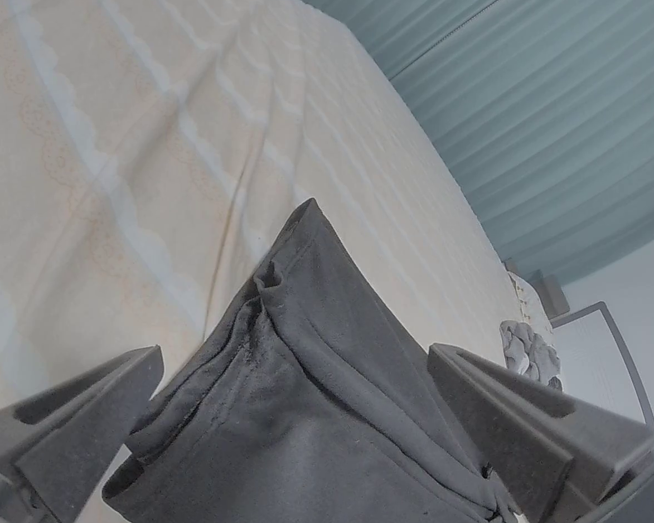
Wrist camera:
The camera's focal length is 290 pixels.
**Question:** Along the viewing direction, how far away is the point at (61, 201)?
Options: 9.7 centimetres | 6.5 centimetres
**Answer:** 9.7 centimetres

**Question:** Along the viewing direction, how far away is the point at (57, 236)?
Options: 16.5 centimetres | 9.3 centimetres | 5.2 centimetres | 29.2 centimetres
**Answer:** 9.3 centimetres

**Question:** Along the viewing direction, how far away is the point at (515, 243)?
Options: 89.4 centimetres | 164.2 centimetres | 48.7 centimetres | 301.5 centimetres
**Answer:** 164.2 centimetres

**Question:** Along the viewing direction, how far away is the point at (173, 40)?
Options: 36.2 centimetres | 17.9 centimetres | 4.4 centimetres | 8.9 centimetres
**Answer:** 17.9 centimetres

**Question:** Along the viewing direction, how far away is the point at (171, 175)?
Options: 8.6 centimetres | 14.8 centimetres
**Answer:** 14.8 centimetres

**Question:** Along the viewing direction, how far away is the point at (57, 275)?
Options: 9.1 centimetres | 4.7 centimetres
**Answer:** 9.1 centimetres

